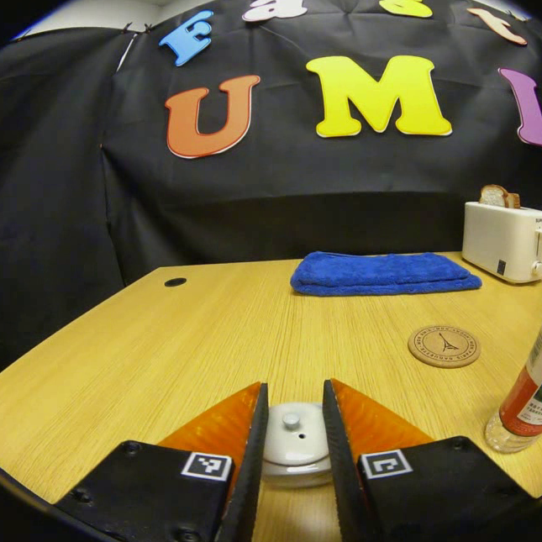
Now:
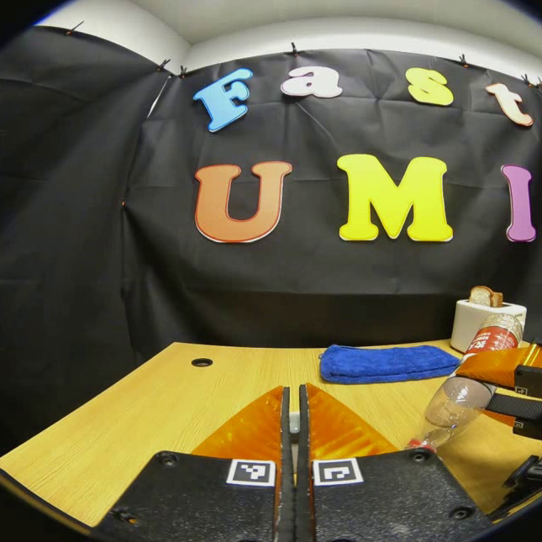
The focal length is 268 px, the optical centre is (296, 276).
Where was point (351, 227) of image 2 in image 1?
[329, 123]
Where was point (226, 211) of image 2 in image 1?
[196, 128]
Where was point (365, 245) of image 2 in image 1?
[347, 141]
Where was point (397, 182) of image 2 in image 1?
[377, 78]
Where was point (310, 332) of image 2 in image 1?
[294, 240]
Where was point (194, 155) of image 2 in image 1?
[163, 88]
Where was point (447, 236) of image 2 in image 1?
[445, 130]
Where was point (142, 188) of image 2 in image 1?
[117, 128]
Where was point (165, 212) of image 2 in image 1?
[139, 142]
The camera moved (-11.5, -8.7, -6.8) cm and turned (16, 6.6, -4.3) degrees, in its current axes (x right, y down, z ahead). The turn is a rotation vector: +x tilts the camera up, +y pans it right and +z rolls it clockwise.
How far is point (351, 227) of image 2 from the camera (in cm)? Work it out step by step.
In image 1: (329, 123)
Lens distortion: too large to triangulate
Estimated depth ≈ 69.6 cm
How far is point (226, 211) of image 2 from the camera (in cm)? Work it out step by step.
In image 1: (196, 128)
Lens distortion: too large to triangulate
Estimated depth ≈ 73.8 cm
